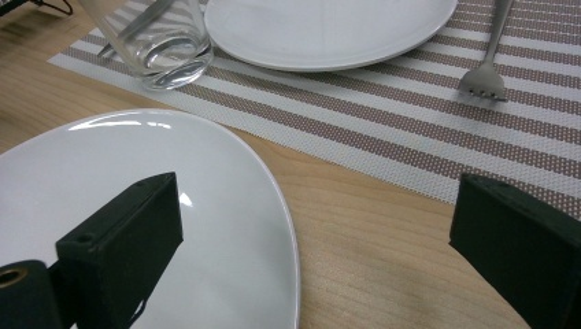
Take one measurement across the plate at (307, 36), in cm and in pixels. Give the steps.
Real span ≈ 15.7 cm
Opposite edges: (211, 35), (430, 35)
Apparent span = 430 − 211 = 219 px
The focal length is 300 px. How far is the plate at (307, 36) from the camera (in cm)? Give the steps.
Depth = focal length × real span ÷ apparent span = 300 × 15.7 ÷ 219 = 21.5 cm
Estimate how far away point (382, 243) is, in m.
0.139
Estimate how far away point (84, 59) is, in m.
0.267
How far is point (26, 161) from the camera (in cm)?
17.1
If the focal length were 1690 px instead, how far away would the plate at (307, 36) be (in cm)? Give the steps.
Depth = focal length × real span ÷ apparent span = 1690 × 15.7 ÷ 219 = 121.2 cm
